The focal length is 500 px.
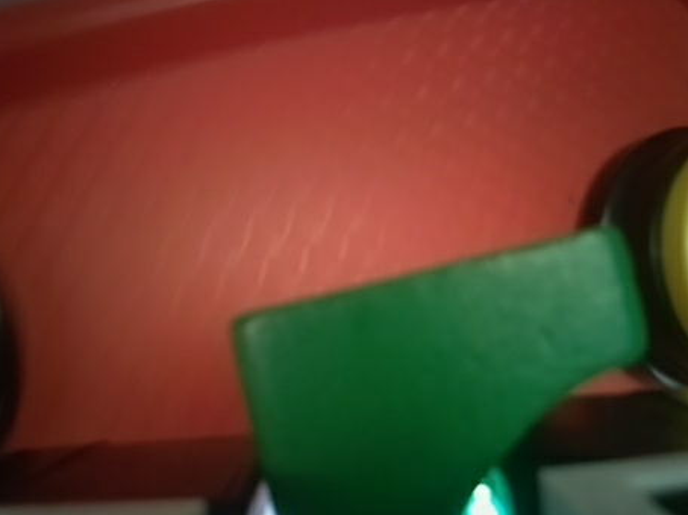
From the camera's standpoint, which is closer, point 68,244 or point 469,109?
point 68,244

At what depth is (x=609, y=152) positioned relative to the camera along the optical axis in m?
0.15

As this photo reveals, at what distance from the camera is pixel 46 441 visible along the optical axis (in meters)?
0.11

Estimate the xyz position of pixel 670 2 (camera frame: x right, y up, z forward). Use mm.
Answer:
(111, 88, 161)

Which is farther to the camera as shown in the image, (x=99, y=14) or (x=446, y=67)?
(x=446, y=67)

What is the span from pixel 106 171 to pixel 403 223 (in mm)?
75

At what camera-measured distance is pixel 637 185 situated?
0.13 metres

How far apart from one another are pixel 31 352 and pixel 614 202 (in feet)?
0.51

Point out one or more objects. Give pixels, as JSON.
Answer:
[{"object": "green block", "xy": [429, 379]}]

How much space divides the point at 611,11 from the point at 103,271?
16.9 cm

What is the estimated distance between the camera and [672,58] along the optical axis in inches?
6.31

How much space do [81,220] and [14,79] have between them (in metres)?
0.03

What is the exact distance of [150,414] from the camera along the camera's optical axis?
4.67 inches

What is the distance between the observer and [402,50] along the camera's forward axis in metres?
0.14

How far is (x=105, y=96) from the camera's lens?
0.12m

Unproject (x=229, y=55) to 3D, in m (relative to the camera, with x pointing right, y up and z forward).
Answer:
(-0.029, 0.051, 0.129)

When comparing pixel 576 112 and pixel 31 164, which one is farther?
pixel 576 112

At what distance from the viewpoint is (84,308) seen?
0.386 feet
